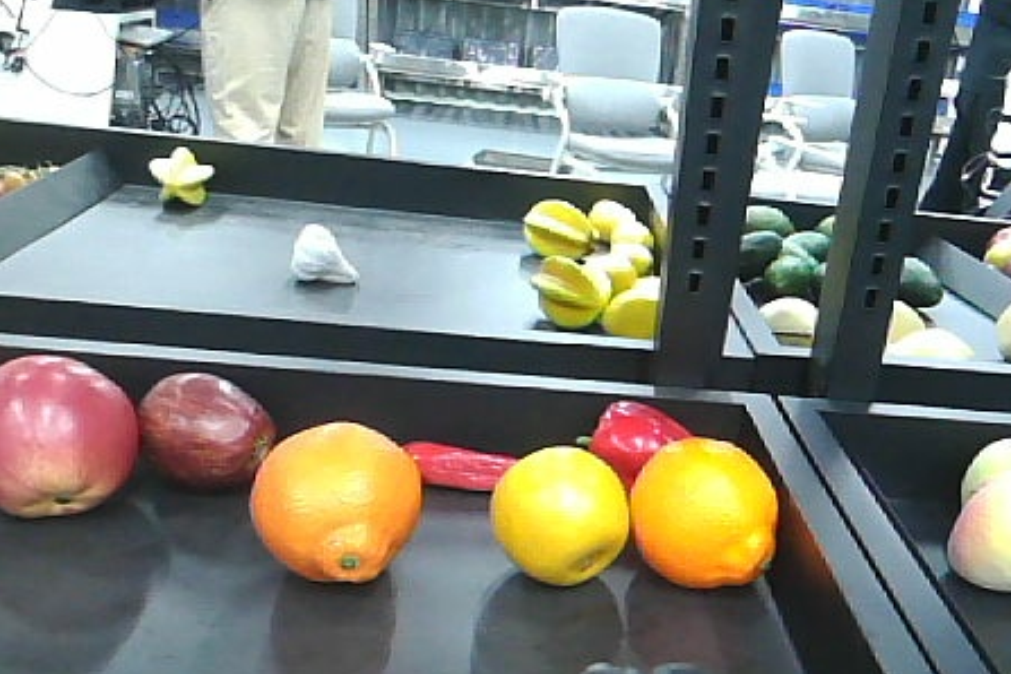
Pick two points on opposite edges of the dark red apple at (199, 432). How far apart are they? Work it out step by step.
Physical span: about 7.1 cm
Endpoints: (172, 476), (232, 382)
Apparent span = sqrt((232 - 172)^2 + (476 - 382)^2) = 112 px
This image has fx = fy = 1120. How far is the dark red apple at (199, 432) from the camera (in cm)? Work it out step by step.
Depth = focal length * physical span / apparent span = 1120 * 7.1 / 112 = 71.0 cm
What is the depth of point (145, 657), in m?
0.577
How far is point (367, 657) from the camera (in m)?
0.601
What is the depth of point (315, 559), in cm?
62.8
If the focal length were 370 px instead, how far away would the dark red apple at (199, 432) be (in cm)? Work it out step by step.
Depth = focal length * physical span / apparent span = 370 * 7.1 / 112 = 23.5 cm
